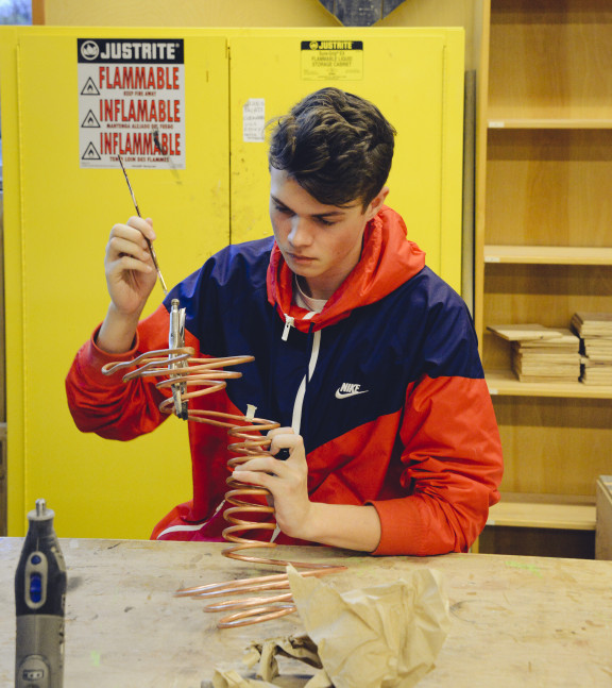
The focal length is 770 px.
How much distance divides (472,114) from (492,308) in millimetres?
790

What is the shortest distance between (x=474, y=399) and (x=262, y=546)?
472 mm

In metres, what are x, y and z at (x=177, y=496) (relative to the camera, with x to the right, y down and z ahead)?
(-0.47, 0.56, 2.85)

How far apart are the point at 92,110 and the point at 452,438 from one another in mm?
1988

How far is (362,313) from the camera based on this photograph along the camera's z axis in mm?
1533

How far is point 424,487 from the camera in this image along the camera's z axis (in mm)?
1404

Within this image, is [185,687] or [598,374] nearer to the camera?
[185,687]

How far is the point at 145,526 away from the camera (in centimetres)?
284

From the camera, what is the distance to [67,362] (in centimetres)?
283

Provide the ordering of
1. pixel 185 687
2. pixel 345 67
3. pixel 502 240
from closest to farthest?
pixel 185 687, pixel 345 67, pixel 502 240

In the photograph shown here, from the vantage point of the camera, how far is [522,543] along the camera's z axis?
3.34 meters

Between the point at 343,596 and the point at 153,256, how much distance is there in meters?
0.71

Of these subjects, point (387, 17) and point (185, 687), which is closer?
point (185, 687)

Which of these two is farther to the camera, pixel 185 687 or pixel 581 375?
pixel 581 375

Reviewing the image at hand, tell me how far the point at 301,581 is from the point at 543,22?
2.82 meters

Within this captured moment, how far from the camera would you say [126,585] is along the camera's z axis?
1.22 m

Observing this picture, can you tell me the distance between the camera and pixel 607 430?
3.26 m

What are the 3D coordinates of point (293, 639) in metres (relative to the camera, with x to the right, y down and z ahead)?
(-0.02, 0.38, 0.99)

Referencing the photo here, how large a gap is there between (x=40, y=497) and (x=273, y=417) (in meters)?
1.59

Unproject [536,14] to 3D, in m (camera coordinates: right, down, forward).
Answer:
(0.92, -1.32, 3.08)

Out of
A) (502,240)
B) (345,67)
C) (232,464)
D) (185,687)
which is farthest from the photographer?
(502,240)

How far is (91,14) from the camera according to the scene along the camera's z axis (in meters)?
3.30

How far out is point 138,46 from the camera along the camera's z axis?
8.93 ft
